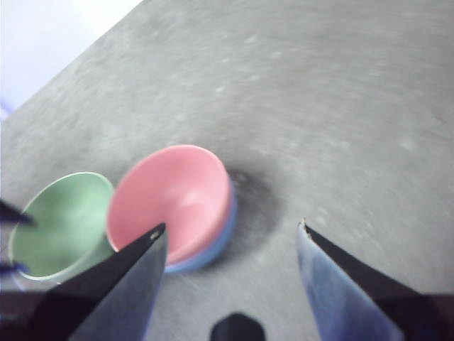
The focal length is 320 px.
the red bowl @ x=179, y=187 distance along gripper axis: 28.3 cm
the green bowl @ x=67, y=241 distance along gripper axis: 29.2 cm
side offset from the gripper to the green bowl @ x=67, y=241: Left 24.6 cm
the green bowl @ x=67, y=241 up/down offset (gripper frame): Down 20.1 cm
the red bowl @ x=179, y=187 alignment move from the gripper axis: Left 7.2 cm / down 10.9 cm
